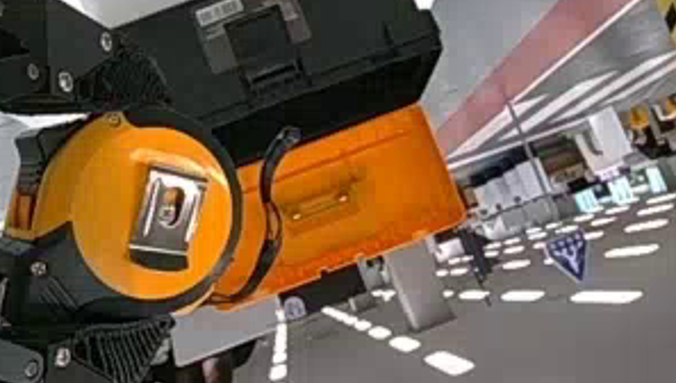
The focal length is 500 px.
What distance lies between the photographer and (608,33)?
4.08m

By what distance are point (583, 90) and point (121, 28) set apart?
6498 millimetres

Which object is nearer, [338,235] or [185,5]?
[185,5]

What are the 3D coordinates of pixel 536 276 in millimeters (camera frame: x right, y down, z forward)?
(3367, 1460, 8360)

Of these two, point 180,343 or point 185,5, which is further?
point 180,343

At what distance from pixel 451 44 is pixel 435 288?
235.83 inches

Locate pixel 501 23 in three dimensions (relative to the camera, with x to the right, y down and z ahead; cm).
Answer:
(103.3, -105.3, 318.0)

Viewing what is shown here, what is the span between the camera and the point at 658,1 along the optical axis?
7.805 feet

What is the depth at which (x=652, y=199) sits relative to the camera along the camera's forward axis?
9.96 meters

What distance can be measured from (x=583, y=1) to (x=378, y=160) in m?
3.18

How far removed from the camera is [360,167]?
0.71 m

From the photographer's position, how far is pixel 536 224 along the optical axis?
9863 millimetres

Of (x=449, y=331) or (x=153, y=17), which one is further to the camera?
(x=449, y=331)

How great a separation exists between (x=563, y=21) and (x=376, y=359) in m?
4.97

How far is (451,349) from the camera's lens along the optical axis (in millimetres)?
6122

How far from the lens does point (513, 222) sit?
32.484 ft

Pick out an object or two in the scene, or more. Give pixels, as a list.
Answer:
- tape measure (101, 192)

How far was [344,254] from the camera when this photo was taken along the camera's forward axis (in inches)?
26.29
